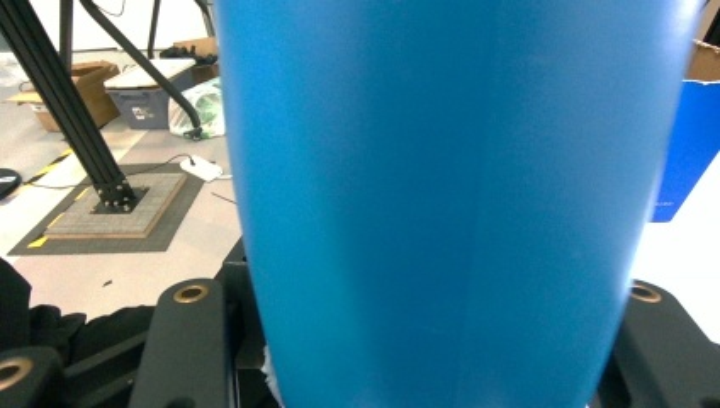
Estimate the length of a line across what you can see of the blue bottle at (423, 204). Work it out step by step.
Actual size ≈ 6.4 cm
Opposite edges: (240, 204), (647, 204)
Size in pixels = 647 − 240 = 407 px
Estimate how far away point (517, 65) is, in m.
0.041
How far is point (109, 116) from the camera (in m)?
2.415
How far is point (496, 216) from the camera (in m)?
0.048
